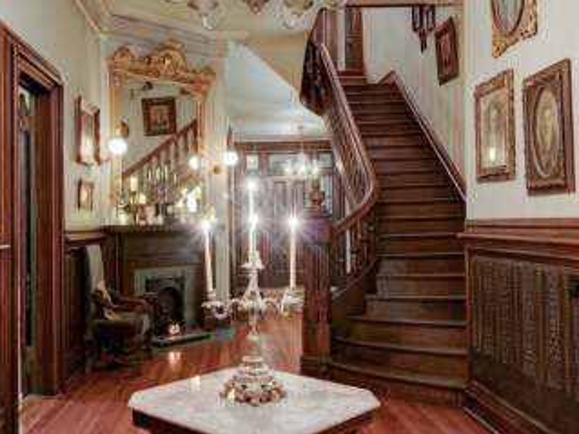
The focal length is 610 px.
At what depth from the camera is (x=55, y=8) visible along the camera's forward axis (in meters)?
4.79

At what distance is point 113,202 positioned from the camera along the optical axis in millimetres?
6598

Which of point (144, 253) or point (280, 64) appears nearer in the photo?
point (144, 253)

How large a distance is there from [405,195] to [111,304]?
10.4 ft

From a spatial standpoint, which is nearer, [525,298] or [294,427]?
[294,427]

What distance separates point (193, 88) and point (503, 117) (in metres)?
4.46

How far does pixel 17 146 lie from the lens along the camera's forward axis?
384cm

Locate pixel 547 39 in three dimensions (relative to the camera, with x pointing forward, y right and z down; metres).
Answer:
(3.29, 1.30, -0.91)

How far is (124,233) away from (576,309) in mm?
4537

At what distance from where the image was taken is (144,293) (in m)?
6.35

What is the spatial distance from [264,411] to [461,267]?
3778mm

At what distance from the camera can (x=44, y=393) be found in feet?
15.0

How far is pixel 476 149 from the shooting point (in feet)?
14.0

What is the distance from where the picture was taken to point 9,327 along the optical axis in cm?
362

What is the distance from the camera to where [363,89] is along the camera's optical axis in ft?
28.5

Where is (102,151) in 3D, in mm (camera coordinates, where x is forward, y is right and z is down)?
(6258, -1993, -694)

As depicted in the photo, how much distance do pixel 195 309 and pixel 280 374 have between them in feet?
15.3

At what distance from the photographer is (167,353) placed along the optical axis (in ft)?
20.7

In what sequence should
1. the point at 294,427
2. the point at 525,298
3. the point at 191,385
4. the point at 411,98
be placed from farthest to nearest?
the point at 411,98, the point at 525,298, the point at 191,385, the point at 294,427

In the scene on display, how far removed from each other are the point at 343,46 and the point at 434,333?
22.3 ft

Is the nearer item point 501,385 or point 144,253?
point 501,385

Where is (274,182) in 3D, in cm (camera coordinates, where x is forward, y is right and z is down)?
(1288, -35, -73)

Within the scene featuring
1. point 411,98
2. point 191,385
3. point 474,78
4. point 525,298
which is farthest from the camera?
point 411,98
